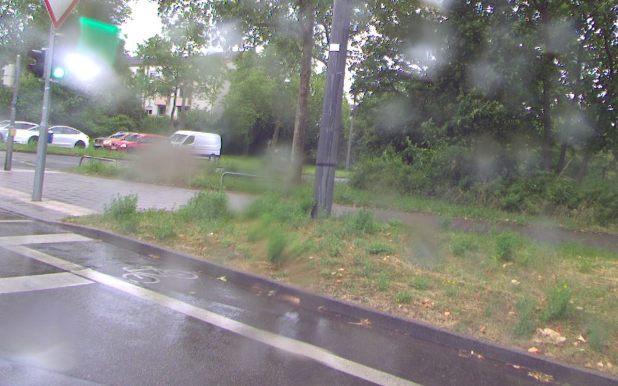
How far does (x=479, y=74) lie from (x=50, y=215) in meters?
12.9

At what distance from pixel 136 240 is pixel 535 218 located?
982 cm

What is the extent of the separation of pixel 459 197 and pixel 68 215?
10967 mm

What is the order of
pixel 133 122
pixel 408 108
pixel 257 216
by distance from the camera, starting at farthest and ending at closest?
pixel 133 122 > pixel 408 108 > pixel 257 216

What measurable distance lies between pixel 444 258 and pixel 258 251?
256cm

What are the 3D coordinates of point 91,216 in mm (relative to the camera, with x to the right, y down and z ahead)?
(-3655, 367, 9919)

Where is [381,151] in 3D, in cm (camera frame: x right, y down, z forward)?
(387, -210, 2974)

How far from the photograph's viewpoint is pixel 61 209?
425 inches

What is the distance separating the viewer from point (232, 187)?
16068mm

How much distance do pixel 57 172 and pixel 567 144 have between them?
1722 centimetres

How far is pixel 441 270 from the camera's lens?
7205 millimetres

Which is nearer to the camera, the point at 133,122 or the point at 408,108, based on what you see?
the point at 408,108

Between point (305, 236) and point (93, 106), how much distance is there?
57653 mm

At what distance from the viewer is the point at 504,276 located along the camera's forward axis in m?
7.01

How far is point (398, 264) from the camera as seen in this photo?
7.33 metres

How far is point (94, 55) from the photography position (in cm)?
4442

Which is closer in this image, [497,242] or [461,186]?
[497,242]

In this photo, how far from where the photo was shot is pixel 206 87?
5319 centimetres

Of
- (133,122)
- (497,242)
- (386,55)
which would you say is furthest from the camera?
(133,122)

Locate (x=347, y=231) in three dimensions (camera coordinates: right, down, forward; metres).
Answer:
(0.62, 0.57, 8.87)

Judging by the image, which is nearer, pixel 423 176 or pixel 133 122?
pixel 423 176

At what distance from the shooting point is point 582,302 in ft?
18.8

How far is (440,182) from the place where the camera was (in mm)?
17784
